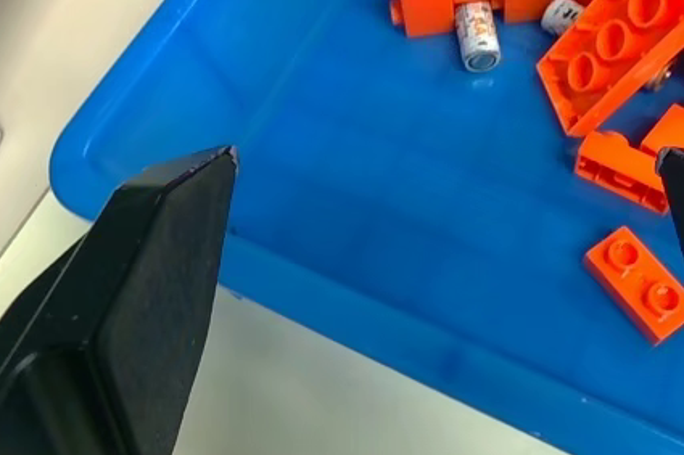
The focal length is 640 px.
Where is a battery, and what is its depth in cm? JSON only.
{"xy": [473, 18], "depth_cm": 21.5}
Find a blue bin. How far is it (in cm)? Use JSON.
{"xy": [414, 219], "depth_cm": 19.6}
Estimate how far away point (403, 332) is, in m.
0.129
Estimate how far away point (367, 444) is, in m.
0.169
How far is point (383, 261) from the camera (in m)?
0.190
